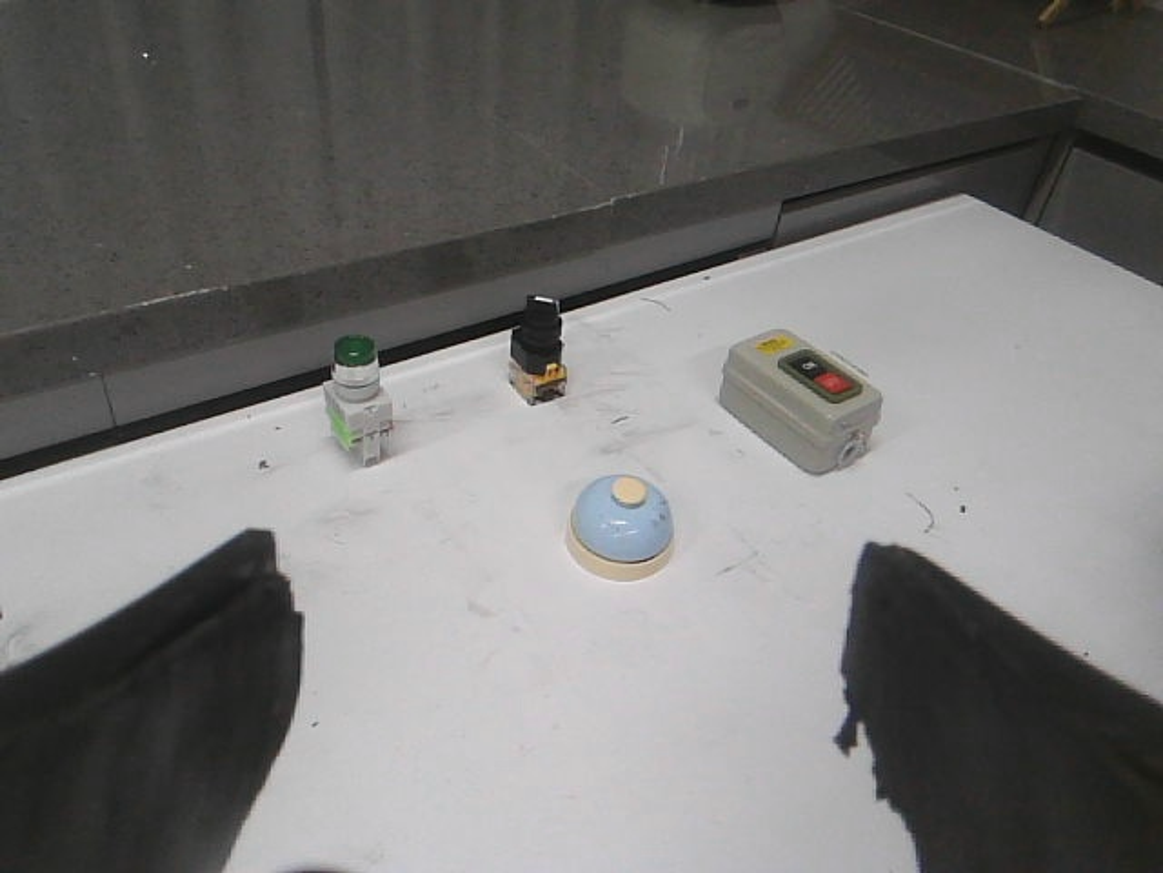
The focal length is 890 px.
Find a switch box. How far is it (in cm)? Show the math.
Location: (809, 408)
Opposite edges: (729, 351), (867, 448)
Apparent size = sqrt((867 - 729)**2 + (448 - 351)**2) = 169 px
Physical size ~ 11.3 cm
Depth = focal length * physical size / apparent size = 890 * 11.3 / 169 = 59.5 cm
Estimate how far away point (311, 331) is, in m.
0.60
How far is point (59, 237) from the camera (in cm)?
55.9
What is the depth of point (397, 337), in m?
0.65
